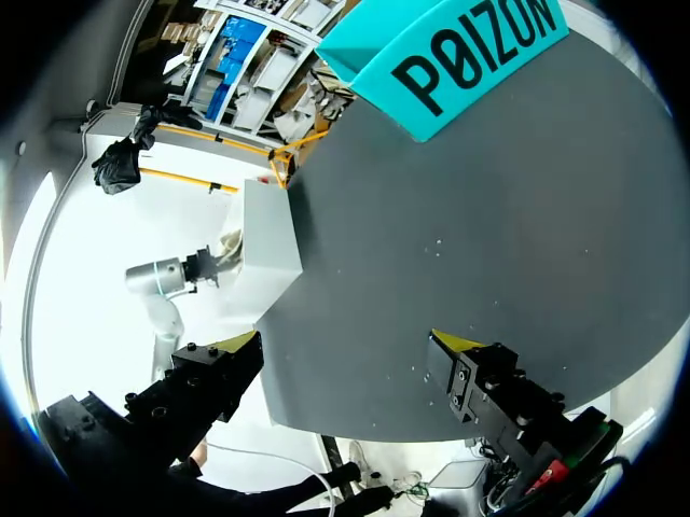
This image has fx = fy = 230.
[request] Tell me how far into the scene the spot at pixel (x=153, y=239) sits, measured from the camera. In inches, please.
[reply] That's 51 in.
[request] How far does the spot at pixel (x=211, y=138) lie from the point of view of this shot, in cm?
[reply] About 157 cm from the camera.
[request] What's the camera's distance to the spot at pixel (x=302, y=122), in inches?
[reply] It's 81 in away.
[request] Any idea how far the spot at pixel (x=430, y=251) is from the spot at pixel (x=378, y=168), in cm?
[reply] About 18 cm, straight-line.
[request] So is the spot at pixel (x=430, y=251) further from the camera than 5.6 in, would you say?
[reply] Yes.
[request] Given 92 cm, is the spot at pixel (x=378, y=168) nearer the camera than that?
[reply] Yes.
